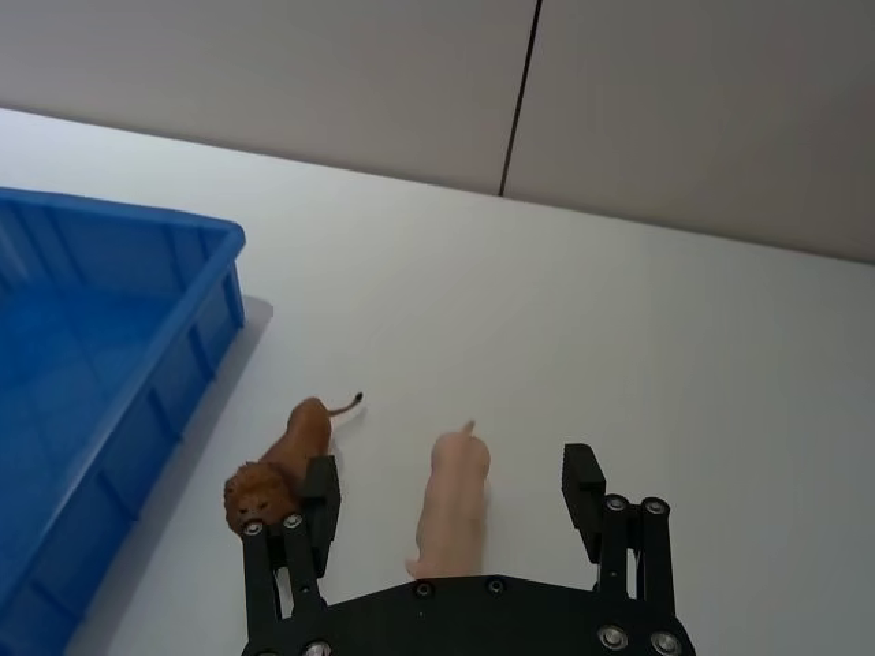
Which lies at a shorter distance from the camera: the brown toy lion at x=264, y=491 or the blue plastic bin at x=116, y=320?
brown toy lion
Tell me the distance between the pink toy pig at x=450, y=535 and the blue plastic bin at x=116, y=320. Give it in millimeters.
269
